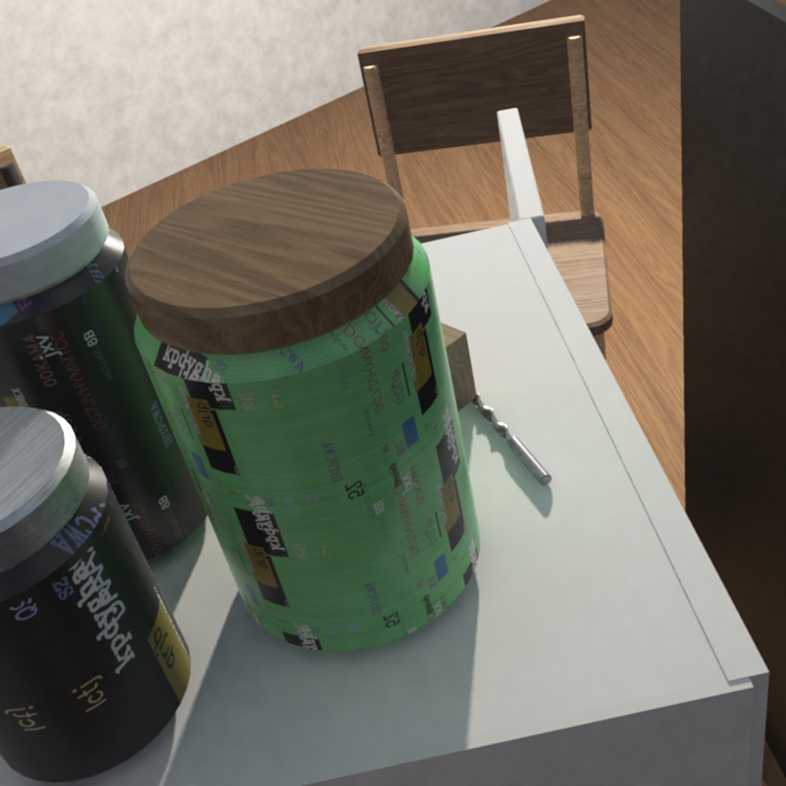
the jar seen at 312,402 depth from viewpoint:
26.2 cm
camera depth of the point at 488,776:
30.3 cm
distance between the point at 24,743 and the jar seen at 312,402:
13.7 cm
